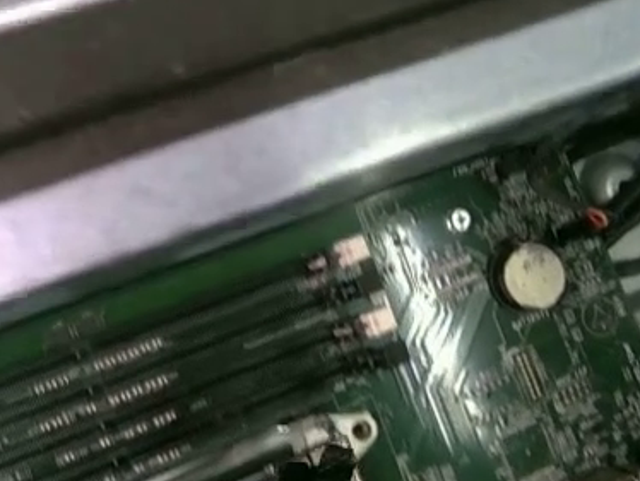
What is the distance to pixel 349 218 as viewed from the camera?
0.208 metres

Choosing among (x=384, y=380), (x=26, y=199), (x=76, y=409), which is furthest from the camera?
(x=384, y=380)

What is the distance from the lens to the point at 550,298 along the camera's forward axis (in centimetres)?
21.2

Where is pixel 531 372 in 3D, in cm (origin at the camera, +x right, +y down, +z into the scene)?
(6.5, 4.1, 21.5)

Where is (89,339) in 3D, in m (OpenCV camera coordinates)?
(-0.065, 0.028, 0.187)

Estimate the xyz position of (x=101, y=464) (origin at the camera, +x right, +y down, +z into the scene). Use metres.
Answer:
(-0.060, 0.062, 0.184)

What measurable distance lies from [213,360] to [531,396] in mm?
99

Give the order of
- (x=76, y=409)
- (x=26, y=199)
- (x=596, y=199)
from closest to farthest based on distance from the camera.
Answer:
(x=26, y=199), (x=76, y=409), (x=596, y=199)

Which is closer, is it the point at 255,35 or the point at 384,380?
the point at 255,35

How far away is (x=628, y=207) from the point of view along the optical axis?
0.239 m

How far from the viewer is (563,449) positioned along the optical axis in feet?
0.703

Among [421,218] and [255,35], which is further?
[421,218]

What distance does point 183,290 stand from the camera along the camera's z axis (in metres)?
0.194

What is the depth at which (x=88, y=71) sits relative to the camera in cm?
4.7

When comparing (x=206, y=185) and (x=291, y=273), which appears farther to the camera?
(x=291, y=273)

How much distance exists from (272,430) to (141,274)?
5.8 cm

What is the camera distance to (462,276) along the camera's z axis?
21.4 centimetres

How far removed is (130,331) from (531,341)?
0.122 m

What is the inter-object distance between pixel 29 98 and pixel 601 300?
0.690 feet

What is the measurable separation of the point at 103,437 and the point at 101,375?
0.055ft

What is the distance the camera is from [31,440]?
0.593 feet

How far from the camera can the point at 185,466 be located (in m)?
0.188

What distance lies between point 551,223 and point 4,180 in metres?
0.200
